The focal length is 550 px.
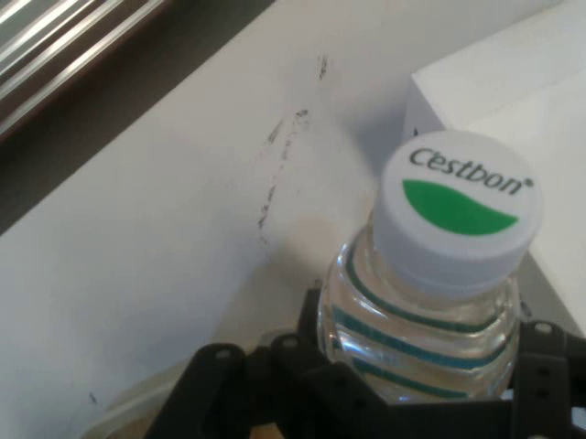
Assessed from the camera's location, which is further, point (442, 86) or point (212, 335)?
point (212, 335)

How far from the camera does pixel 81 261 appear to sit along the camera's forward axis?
0.325 metres

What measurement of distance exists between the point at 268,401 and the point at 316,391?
0.096 ft

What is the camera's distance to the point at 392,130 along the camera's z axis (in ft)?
1.092

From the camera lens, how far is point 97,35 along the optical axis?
461 mm

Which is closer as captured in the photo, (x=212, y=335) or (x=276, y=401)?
(x=276, y=401)

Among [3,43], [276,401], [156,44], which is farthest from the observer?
[156,44]

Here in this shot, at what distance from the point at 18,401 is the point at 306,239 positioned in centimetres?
17.8

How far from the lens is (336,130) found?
33.7 cm

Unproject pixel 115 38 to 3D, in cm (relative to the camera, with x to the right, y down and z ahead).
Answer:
(-15.2, -15.4, 47.8)

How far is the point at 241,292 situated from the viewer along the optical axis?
30.7cm

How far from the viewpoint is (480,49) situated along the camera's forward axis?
0.265 m

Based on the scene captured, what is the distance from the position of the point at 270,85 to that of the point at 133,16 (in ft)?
0.632

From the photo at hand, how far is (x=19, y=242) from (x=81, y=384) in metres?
0.096

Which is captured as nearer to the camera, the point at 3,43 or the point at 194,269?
the point at 194,269

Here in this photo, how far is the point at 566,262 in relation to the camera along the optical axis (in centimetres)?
29.2

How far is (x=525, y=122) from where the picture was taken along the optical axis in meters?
0.322

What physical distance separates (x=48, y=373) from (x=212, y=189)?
136 millimetres

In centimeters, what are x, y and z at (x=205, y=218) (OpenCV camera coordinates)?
(-5.2, 0.0, 32.6)

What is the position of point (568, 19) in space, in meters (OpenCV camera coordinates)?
(0.136, -0.099, 0.277)

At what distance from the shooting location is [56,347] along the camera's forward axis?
0.309 meters

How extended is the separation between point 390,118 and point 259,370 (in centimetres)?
23.5

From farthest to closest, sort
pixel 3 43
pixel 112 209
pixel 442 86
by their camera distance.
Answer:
pixel 3 43 → pixel 112 209 → pixel 442 86
